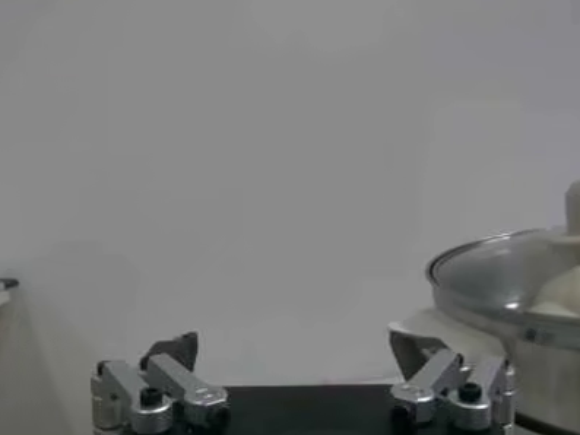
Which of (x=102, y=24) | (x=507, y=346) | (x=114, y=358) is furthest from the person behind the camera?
(x=114, y=358)

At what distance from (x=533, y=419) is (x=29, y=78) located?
66.5cm

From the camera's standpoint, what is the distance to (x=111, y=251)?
65.0 cm

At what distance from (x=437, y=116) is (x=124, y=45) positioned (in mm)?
427

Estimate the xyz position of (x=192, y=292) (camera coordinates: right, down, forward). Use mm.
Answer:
(-137, 105, 663)

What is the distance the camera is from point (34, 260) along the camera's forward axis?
645 mm

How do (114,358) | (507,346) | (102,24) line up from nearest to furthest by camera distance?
(507,346)
(102,24)
(114,358)

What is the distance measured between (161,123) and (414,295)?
0.423 meters

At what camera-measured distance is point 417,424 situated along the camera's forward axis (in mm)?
153

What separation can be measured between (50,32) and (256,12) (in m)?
0.271

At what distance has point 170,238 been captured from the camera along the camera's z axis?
654 millimetres

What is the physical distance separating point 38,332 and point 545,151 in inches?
29.48

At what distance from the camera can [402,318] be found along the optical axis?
0.687 m

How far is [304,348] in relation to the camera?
2.239ft

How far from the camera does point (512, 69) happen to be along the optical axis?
2.163 ft

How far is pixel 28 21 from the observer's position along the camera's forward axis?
0.612m

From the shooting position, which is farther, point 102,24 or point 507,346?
point 102,24

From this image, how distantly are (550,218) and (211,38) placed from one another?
52.5 centimetres

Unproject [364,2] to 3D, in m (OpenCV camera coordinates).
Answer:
(0.097, -0.283, 0.640)

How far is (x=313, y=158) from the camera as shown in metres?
0.655

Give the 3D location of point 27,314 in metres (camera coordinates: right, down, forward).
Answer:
(-0.369, 0.136, 0.652)

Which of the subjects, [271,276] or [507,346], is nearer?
[507,346]
